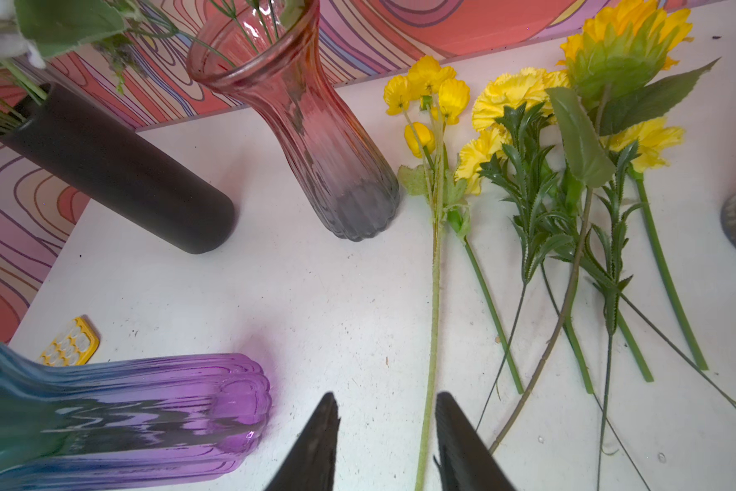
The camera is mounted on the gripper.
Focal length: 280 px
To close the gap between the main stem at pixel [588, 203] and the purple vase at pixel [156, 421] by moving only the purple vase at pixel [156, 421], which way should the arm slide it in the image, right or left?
right

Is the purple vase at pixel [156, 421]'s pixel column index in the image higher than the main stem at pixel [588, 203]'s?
no

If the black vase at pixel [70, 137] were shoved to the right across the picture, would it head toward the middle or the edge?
the middle

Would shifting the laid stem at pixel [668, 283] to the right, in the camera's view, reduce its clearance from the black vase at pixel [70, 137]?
no

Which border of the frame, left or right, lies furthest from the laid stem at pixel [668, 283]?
left

